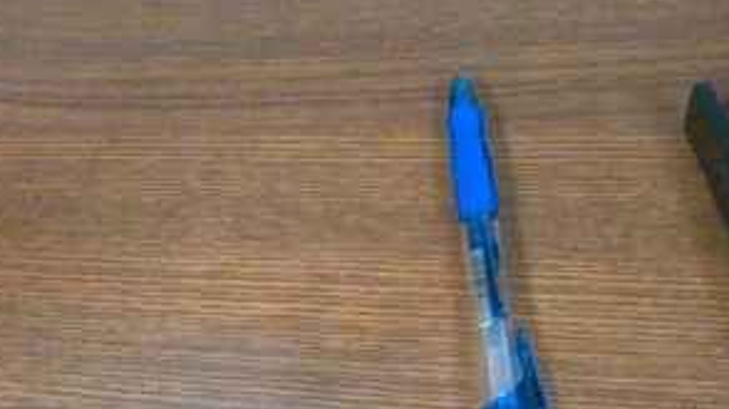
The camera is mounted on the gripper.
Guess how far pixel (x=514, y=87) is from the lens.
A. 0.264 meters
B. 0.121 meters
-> A.
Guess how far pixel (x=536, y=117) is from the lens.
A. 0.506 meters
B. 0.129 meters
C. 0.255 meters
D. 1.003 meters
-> C.
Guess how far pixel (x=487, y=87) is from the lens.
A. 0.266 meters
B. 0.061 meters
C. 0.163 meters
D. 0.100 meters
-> A.
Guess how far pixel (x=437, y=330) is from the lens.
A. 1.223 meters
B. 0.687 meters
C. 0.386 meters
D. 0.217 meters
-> D.
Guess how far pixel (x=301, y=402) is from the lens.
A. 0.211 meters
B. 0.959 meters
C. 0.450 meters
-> A.
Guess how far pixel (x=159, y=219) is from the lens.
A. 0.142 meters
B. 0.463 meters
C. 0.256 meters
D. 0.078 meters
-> C.
